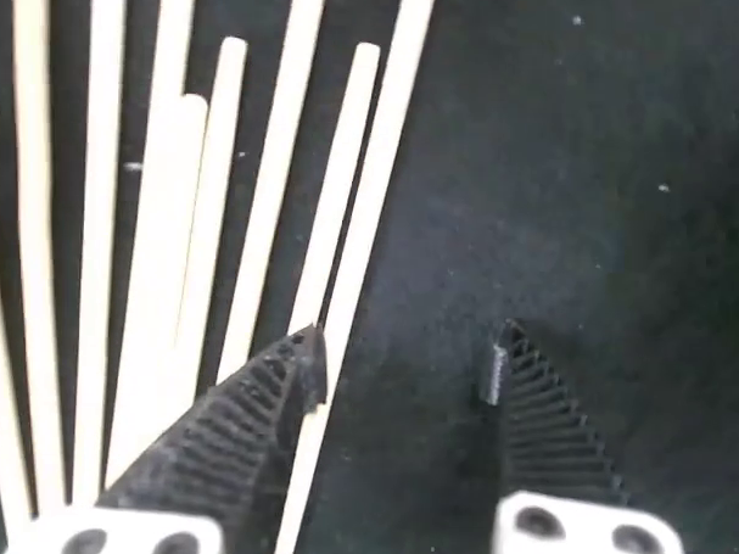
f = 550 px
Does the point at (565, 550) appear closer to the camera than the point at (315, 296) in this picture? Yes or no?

Yes.

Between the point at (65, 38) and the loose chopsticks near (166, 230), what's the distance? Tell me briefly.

Roughly 4.4 centimeters in a straight line.

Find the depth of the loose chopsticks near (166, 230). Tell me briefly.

Roughly 11.9 centimeters.

